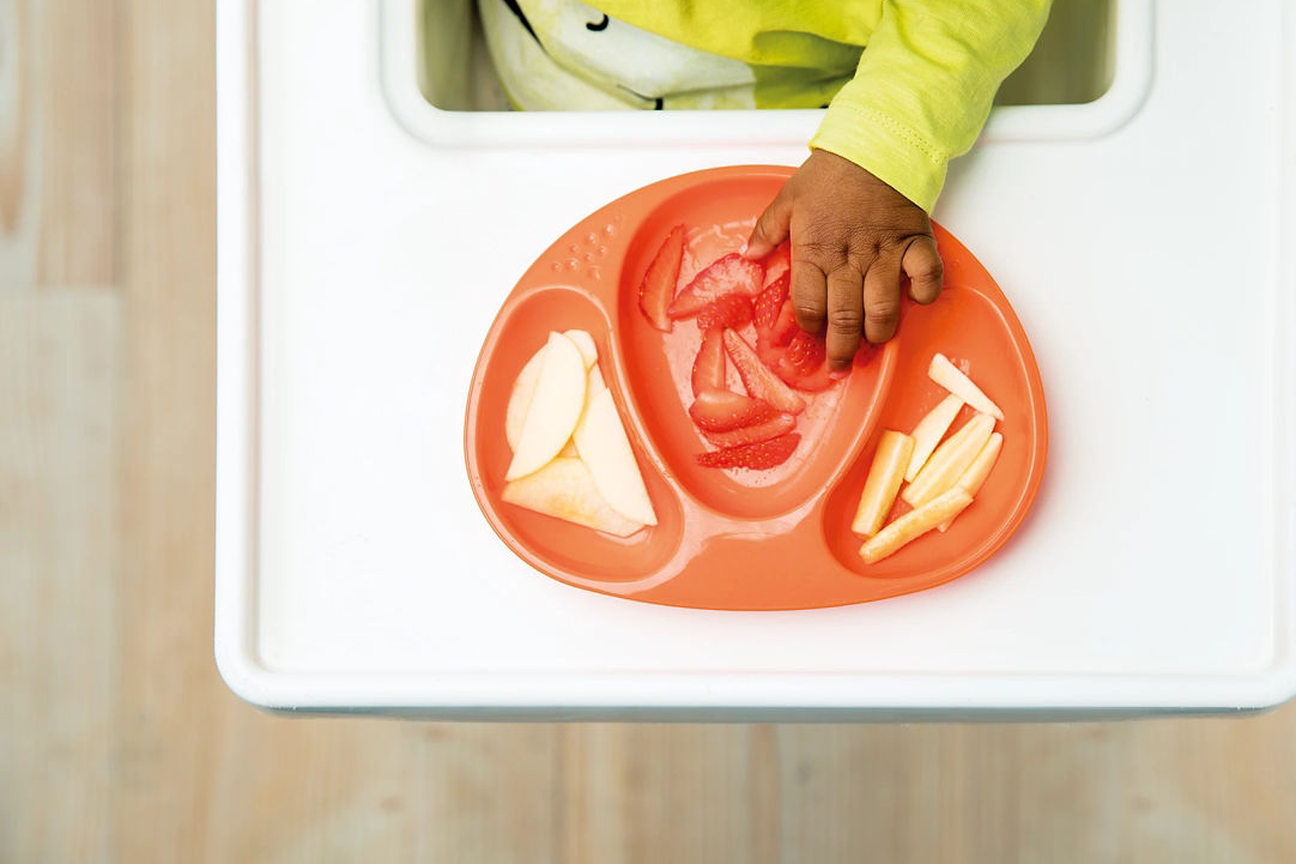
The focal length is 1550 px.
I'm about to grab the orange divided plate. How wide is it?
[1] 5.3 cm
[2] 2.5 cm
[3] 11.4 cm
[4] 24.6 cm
[4]
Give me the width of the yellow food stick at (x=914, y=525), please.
1.1 cm
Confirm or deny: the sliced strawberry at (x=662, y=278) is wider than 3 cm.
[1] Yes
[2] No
[2]
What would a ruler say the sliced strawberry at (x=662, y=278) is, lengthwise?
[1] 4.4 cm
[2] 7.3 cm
[1]
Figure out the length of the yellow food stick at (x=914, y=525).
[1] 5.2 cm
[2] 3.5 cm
[1]
